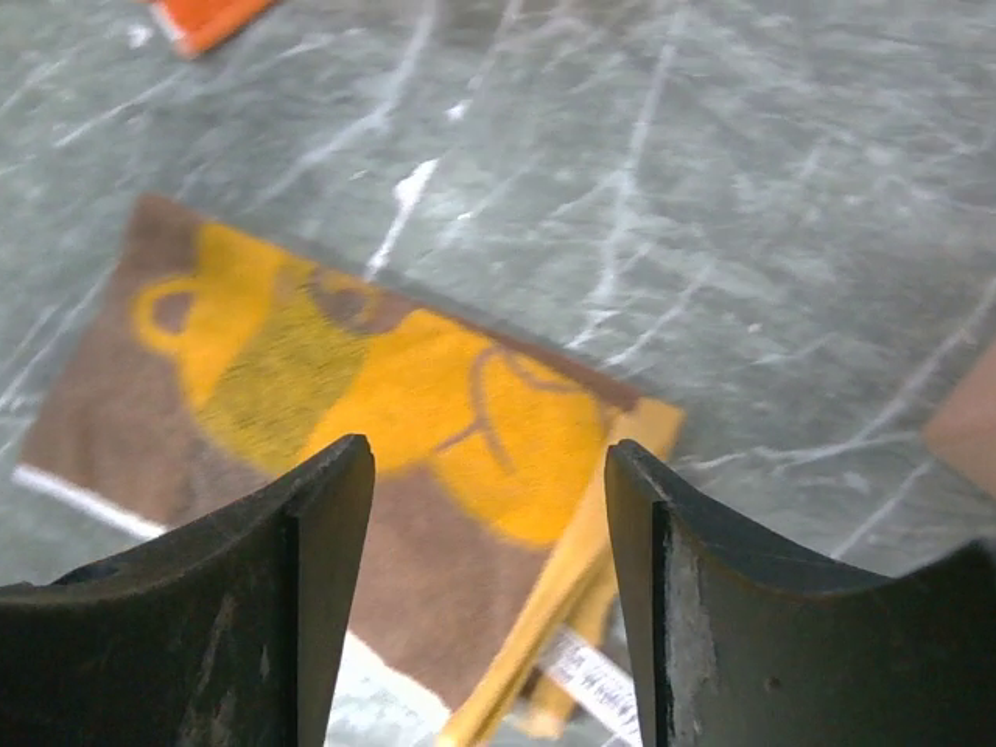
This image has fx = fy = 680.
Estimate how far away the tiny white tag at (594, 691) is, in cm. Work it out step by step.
True span ≈ 1.9 cm
Endpoints: (582, 706), (617, 666)
Span in pixels = √((617 - 582)² + (706 - 666)²) = 53 px
Depth = focal length · true span / span in pixels = 680 · 1.9 / 53 = 24.4 cm
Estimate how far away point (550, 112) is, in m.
0.274
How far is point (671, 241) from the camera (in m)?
0.254
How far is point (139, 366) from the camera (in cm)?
27.2
